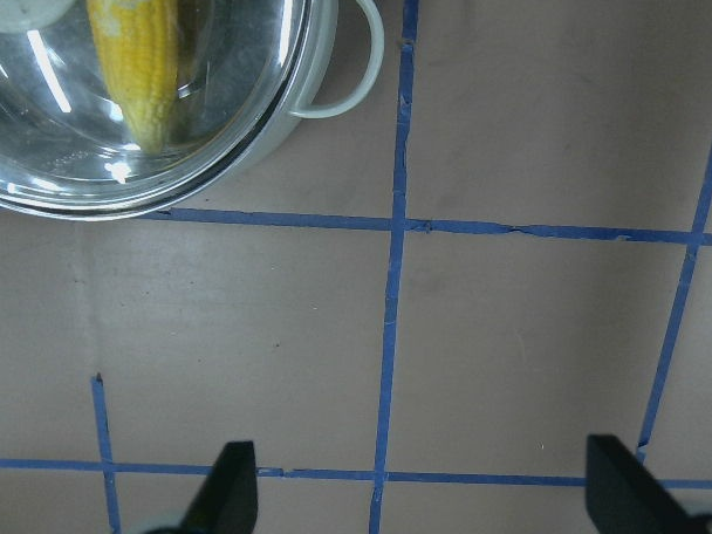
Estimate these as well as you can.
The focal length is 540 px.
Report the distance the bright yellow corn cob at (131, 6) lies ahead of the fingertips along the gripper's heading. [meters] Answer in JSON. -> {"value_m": 0.143}
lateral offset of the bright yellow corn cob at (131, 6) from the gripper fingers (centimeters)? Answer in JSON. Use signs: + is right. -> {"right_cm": -14.1}
